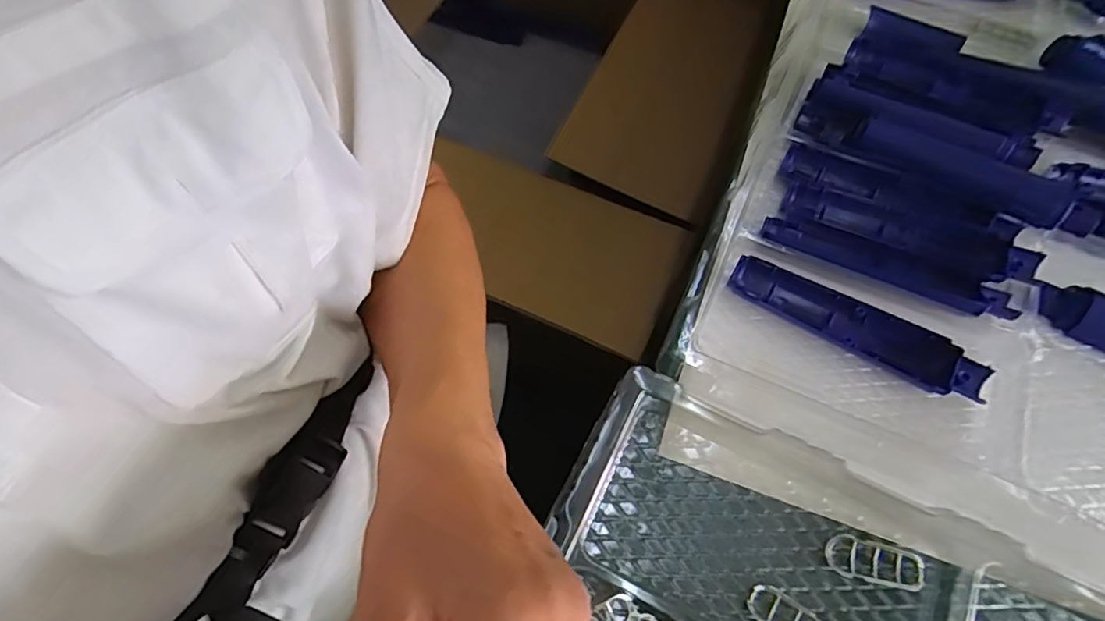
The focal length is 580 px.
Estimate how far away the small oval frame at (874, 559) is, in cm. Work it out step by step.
Opposite edges: (823, 548), (924, 578)
Real size: about 6.0 cm
Size in the image = sqrt((924 - 823)^2 + (578 - 548)^2) = 105 px
Depth = focal length * real size / size in the image = 580 * 6.0 / 105 = 33.1 cm
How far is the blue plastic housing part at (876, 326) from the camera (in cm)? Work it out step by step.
Opposite edges: (736, 263), (982, 386)
Real size: about 18.6 cm
Size in the image = sqrt((982 - 736)^2 + (386 - 263)^2) = 275 px
Depth = focal length * real size / size in the image = 580 * 18.6 / 275 = 39.2 cm
